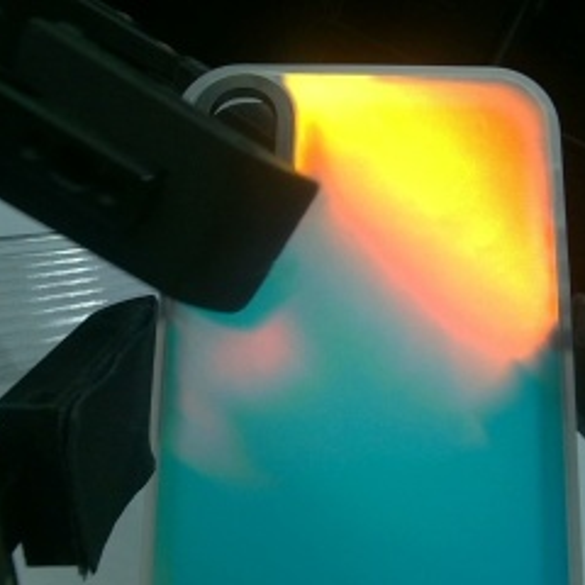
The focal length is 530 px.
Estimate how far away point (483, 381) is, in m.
0.084
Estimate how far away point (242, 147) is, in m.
0.065
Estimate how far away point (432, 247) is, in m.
0.086
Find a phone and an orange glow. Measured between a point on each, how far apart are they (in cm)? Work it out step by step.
Phone: pixel (366, 444), depth: about 8.5 cm
Orange glow: pixel (430, 171), depth: about 8.8 cm
Difference in the image plane: about 4.6 cm
Depth difference = 8.8 - 8.5 = 0.3 cm
Distance = sqrt(difference in the image plane^2 + depth difference^2) = sqrt(4.6^2 + 0.3^2) = 4.6 cm
